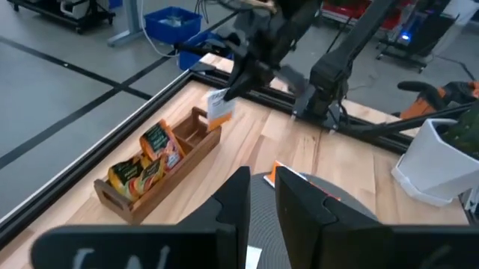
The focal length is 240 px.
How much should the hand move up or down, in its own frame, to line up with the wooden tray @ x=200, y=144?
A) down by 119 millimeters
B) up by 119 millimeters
A
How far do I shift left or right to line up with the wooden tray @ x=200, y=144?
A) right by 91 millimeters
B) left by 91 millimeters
B
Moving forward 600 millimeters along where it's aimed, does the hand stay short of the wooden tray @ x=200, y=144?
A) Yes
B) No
B
